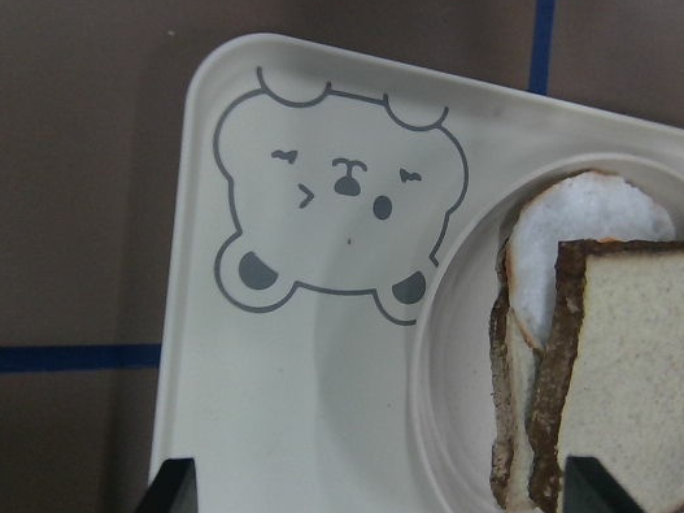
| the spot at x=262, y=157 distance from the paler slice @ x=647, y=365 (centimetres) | 18.9 |
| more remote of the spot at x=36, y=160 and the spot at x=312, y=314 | spot at x=312, y=314 |
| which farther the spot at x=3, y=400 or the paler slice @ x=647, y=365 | paler slice @ x=647, y=365 |
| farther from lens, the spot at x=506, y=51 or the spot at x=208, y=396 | spot at x=506, y=51 |
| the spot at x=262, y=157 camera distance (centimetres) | 25.0 |
